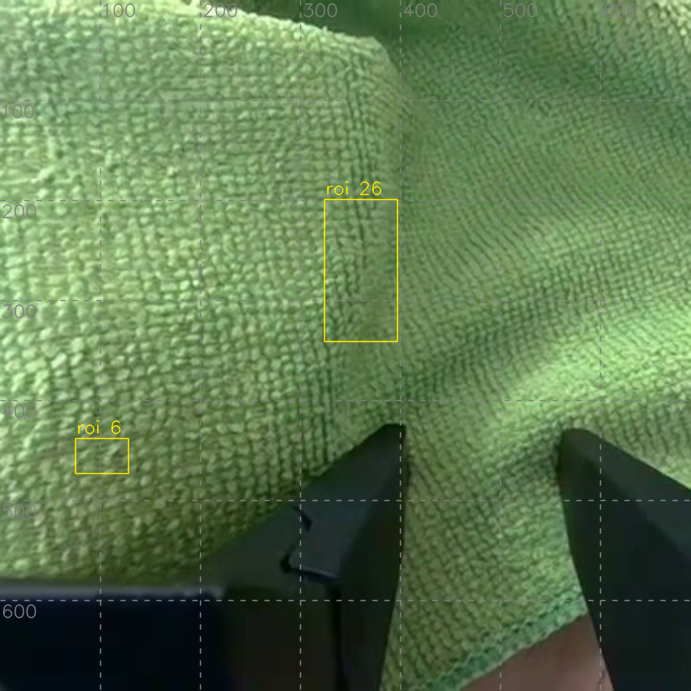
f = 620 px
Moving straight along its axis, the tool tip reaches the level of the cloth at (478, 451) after 0.006 m.
